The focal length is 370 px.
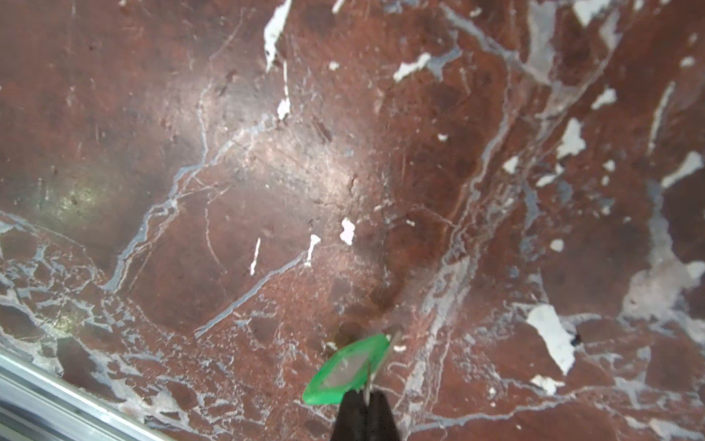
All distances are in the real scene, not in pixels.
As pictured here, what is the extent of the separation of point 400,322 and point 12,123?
149 mm

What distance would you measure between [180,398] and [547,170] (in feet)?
0.577

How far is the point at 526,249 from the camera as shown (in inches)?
4.30

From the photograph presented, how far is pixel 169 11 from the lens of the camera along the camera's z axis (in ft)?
0.330

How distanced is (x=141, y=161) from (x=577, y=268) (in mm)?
141

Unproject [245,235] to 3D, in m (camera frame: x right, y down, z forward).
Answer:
(-0.037, 0.005, 0.128)

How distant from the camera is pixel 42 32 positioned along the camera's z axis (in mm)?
111

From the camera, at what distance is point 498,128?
96mm

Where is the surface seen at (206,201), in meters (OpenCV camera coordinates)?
(-0.049, -0.006, 0.126)

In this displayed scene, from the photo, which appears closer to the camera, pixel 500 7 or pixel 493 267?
pixel 500 7

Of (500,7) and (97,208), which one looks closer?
(500,7)

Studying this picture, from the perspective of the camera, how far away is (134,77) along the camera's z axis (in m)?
0.111

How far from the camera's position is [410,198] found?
0.110m

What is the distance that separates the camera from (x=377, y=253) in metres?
0.120

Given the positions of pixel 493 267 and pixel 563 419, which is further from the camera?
pixel 563 419

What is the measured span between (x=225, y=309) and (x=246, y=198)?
4.8 cm

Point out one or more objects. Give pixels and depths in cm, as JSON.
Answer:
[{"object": "keys", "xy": [345, 372], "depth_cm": 13.0}]

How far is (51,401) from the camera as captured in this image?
20.1 cm
